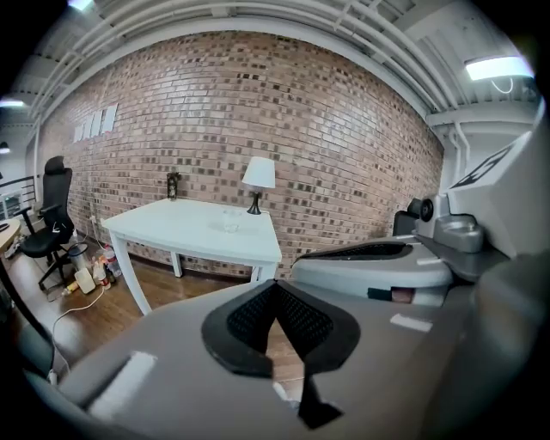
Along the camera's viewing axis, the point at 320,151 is 94.1 cm out.
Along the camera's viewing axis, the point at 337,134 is 91.3 cm out.
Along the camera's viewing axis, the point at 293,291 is 8.4 cm out.
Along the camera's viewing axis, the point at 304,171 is 97.1 cm out.
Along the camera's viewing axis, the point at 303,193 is 102.1 cm out.
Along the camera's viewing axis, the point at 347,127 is 90.4 cm out.
